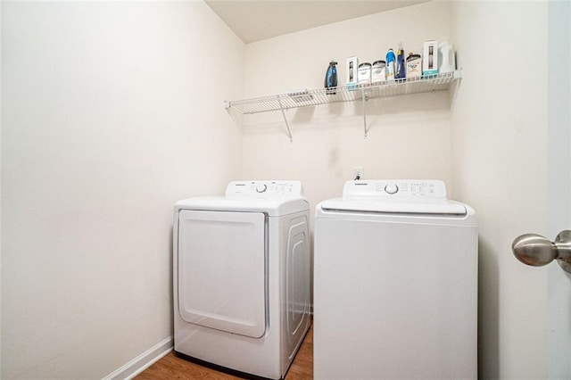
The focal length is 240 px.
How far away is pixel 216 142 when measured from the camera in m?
1.95

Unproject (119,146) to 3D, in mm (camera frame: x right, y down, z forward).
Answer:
(-843, -220, 1230)

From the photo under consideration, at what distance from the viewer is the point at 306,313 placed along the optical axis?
1.69 meters

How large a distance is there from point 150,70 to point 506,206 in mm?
1791

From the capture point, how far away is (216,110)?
76.7 inches

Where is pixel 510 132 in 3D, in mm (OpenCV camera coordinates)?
(724, -185, 777)

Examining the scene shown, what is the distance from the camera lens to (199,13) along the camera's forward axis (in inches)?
69.6

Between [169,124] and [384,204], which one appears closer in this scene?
[384,204]

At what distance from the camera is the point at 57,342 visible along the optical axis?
100 cm

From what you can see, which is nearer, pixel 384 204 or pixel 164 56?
pixel 384 204

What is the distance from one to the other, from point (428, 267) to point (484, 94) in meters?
0.76

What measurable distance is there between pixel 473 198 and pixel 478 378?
83cm

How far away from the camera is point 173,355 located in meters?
1.47

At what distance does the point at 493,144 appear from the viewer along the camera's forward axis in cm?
92

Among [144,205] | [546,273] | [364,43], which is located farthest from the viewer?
[364,43]

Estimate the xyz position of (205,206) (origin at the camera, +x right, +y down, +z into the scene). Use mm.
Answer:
(-451, 93, 1366)

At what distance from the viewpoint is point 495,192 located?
0.91 m

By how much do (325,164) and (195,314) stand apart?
1.41 meters

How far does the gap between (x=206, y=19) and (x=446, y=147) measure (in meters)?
2.02

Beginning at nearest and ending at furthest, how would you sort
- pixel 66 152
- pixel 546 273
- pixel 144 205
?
pixel 546 273 < pixel 66 152 < pixel 144 205

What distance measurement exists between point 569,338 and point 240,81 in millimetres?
2452

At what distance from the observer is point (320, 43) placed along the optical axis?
2.06m

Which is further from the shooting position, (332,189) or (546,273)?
(332,189)
